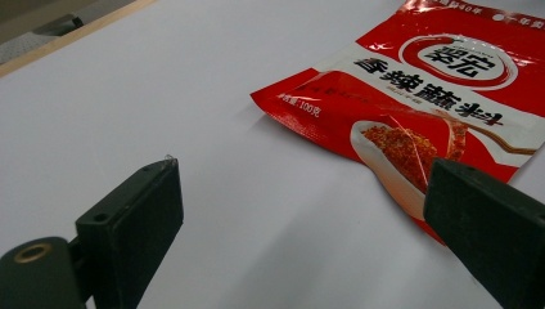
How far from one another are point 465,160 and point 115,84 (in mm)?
286

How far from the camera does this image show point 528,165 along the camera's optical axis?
0.526 feet

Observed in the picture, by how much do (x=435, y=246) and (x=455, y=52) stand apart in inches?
6.63

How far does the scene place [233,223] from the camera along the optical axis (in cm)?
16.1

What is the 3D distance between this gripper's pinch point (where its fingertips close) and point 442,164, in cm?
5.1

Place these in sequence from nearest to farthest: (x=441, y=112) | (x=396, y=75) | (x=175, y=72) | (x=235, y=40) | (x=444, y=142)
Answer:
(x=444, y=142)
(x=441, y=112)
(x=396, y=75)
(x=175, y=72)
(x=235, y=40)

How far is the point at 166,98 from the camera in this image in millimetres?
240

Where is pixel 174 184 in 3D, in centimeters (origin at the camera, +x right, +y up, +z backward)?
(-3.1, -1.0, -8.9)

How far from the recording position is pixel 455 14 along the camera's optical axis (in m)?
0.252

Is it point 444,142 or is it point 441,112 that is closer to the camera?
point 444,142

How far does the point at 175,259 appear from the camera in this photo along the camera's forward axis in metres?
0.152

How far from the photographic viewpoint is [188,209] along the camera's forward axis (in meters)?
0.171

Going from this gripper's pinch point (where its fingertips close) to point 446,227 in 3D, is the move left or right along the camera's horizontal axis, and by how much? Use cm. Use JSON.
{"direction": "right", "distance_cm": 4.3}

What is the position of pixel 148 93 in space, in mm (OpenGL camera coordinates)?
(-111, 54, -247)

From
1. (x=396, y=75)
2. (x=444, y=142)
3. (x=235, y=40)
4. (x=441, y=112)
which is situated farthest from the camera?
(x=235, y=40)

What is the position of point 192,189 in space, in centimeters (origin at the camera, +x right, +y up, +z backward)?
(-5.2, -2.3, -17.9)

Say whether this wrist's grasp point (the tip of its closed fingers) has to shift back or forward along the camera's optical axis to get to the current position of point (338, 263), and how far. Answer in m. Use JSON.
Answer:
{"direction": "forward", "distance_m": 0.027}

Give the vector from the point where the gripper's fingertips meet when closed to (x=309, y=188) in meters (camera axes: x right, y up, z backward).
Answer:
(0.012, -0.013, -0.055)

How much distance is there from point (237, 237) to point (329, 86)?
0.114 metres

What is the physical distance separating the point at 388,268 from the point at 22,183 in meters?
0.249

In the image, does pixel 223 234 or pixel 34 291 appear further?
pixel 223 234

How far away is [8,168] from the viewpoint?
0.694 feet

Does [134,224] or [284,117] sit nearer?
[134,224]

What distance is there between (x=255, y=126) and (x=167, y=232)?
0.427 ft

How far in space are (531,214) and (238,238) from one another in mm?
125

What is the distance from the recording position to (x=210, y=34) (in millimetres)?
298

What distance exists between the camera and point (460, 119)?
17.0 centimetres
